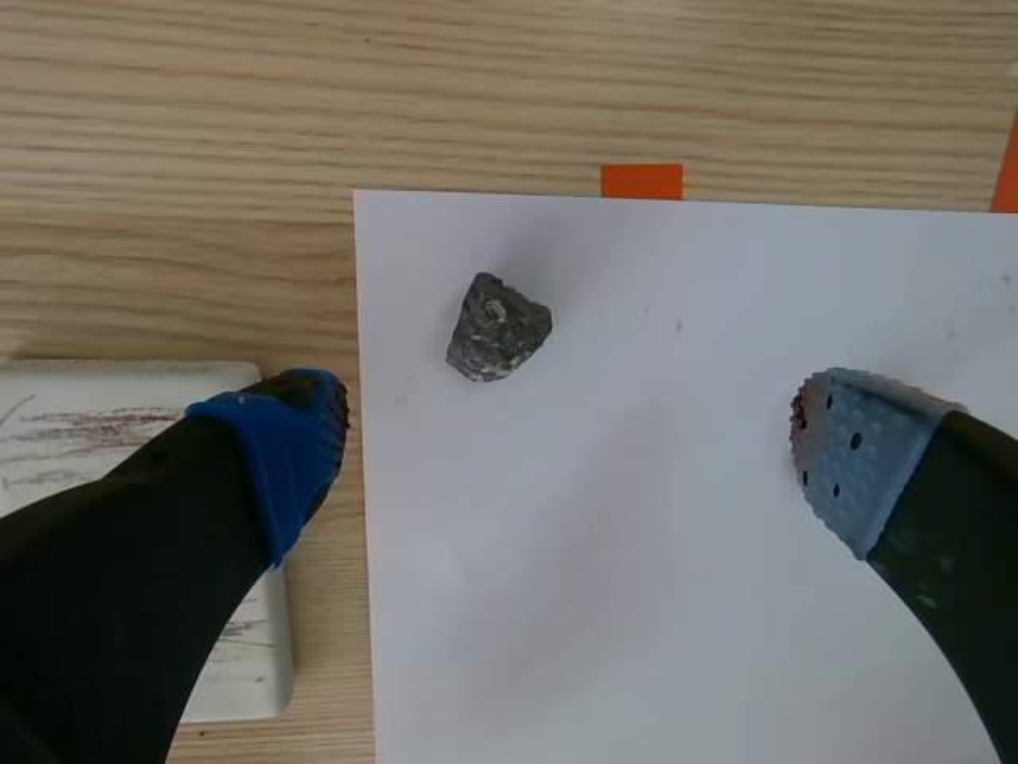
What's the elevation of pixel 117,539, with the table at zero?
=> Its height is 9.2 cm.
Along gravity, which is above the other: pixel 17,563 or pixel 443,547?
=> It's pixel 17,563.
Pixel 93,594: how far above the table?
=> It's 9.6 cm up.
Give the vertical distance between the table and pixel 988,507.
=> It's 9.5 cm up.
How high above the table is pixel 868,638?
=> Its height is 0.0 cm.
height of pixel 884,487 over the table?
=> It's 7.9 cm up.
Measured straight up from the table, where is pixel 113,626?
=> Its height is 9.5 cm.
